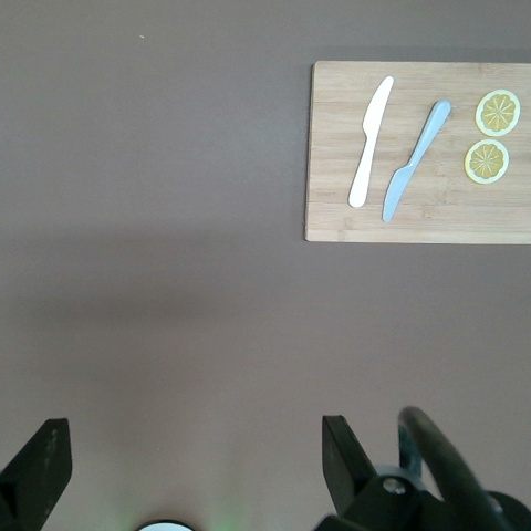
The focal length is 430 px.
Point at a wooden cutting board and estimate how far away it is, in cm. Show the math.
Location: (444, 207)
Edges: (434, 242), (437, 63)
Size in pixels = sqrt((437 - 434)^2 + (242 - 63)^2) = 179 px
Real size ≈ 23.7 cm
Depth = focal length * real size / size in pixels = 430 * 23.7 / 179 = 56.9 cm
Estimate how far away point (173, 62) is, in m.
0.57
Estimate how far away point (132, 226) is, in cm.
61.2
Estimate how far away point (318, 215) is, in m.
0.59
